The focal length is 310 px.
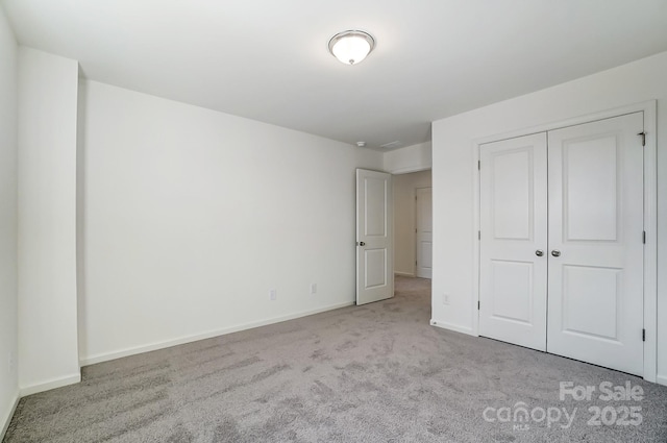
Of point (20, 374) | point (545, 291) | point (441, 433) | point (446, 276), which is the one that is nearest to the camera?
point (441, 433)

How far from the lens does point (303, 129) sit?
4.10m

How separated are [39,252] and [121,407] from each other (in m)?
1.25

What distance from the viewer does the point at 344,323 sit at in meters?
3.79

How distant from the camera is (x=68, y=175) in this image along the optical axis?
91.9 inches

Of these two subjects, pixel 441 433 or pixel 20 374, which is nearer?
pixel 441 433

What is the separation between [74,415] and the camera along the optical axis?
1964 millimetres

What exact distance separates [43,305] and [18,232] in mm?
549

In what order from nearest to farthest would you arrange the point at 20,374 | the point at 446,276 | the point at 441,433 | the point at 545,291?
the point at 441,433 → the point at 20,374 → the point at 545,291 → the point at 446,276

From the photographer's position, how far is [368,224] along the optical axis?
15.9 ft

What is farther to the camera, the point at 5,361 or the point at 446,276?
the point at 446,276

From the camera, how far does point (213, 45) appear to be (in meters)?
2.18

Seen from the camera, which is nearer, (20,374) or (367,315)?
(20,374)

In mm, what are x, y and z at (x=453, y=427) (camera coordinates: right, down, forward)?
(707, 1211, 1814)

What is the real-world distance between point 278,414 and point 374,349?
126 centimetres

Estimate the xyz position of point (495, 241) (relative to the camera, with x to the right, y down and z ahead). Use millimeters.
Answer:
(1706, 208, 3254)

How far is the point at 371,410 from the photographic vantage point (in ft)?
6.53

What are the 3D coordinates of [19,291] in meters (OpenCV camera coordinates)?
(-2.20, 0.49, 2.17)

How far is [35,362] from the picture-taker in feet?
7.31

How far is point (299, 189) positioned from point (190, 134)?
147 cm

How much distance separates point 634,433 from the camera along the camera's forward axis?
1766 millimetres

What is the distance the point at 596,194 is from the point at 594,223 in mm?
248

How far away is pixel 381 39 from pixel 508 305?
2771mm
